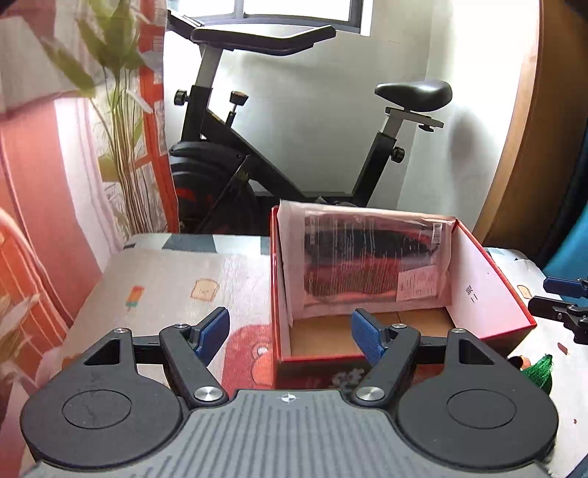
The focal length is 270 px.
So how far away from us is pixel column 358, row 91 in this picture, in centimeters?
93.4 cm
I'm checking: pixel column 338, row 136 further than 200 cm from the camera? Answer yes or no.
no
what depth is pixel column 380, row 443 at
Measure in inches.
1.6 in
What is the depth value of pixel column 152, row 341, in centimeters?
9.0 cm
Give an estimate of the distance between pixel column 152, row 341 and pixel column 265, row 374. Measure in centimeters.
24.9 cm
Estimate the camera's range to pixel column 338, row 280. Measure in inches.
14.5 in
